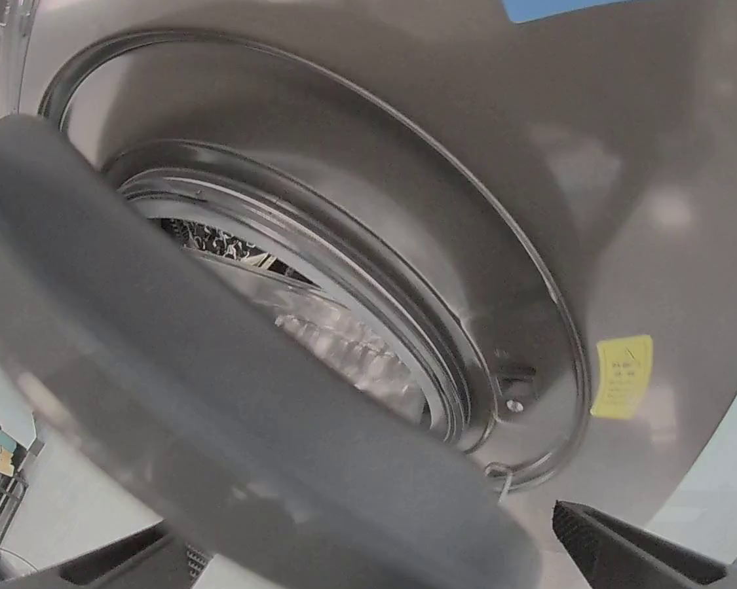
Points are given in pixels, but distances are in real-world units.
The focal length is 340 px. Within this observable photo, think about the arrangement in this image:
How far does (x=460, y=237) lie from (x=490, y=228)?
0.011 meters

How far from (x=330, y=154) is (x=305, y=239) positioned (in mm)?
43

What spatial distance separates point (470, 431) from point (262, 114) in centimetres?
20.1

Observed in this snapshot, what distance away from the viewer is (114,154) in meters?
0.155

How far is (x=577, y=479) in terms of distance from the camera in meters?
0.179

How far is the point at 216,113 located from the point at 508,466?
0.865ft

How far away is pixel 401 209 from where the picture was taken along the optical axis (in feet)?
0.361

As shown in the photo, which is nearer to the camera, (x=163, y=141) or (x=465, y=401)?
(x=163, y=141)

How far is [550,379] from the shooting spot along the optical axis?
0.133 metres

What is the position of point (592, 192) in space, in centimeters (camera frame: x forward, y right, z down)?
(7.4, 5.5, -2.7)

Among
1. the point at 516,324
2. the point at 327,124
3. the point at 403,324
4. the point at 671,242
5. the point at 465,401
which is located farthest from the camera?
the point at 465,401

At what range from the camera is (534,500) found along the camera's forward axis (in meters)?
0.223

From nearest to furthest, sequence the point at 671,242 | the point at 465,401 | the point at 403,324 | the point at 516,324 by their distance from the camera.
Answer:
the point at 671,242
the point at 516,324
the point at 403,324
the point at 465,401

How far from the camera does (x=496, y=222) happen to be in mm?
94

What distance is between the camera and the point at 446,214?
0.102 meters

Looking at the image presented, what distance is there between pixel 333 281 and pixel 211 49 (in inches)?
3.83

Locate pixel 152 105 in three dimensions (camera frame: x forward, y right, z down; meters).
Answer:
(0.117, -0.087, -0.078)

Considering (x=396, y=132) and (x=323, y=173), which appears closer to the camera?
(x=396, y=132)

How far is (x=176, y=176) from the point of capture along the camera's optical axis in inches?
5.76

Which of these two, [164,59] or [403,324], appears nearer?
[164,59]

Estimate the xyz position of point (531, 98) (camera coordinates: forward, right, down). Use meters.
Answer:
(0.066, 0.035, -0.044)

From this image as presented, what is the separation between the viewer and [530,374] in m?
0.138

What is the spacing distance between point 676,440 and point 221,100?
0.239 meters
